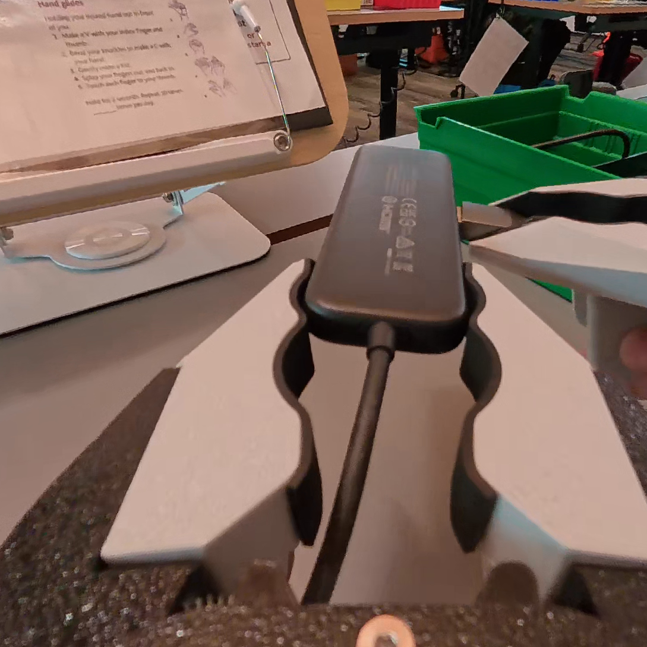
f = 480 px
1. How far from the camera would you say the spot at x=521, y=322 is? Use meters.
0.102
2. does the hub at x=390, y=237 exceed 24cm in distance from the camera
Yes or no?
no
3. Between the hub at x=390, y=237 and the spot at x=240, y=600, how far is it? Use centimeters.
9.8
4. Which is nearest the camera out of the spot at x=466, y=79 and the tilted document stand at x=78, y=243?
tilted document stand at x=78, y=243
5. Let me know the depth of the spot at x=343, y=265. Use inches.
4.9
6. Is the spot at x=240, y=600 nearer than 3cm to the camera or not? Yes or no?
no
